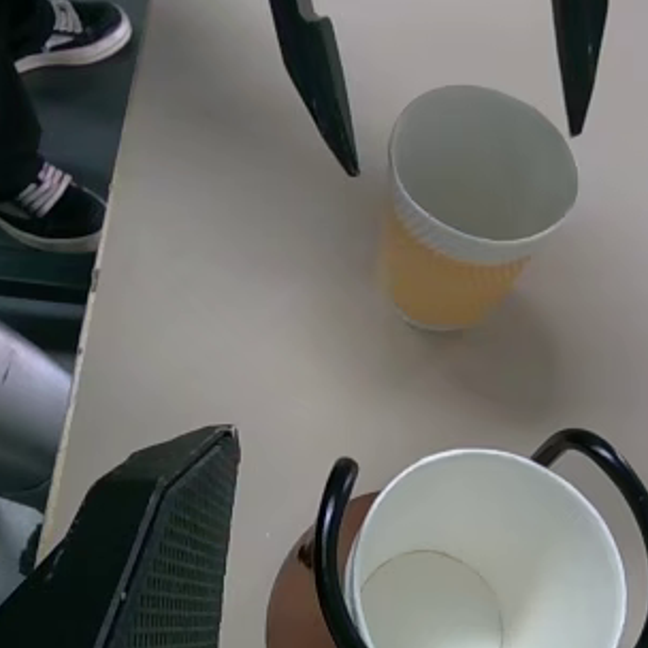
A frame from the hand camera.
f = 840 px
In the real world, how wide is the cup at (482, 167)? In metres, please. 0.062
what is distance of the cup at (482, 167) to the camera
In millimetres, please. 328
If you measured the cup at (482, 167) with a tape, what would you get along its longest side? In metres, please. 0.093
